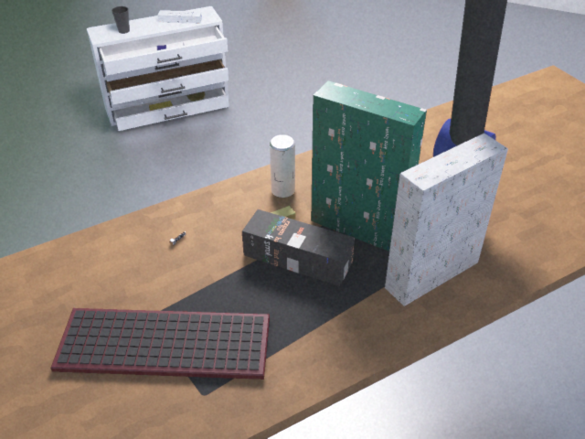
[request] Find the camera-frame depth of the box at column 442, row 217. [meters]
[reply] 1.11 metres
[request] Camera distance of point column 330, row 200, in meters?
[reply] 1.32 metres
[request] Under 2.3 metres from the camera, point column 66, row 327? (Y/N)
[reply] Y
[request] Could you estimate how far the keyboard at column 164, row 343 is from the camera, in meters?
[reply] 1.14 metres
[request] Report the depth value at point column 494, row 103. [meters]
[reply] 1.71 metres
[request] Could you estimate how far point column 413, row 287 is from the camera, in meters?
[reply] 1.19 metres
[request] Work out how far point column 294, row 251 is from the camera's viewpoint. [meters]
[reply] 1.24 metres
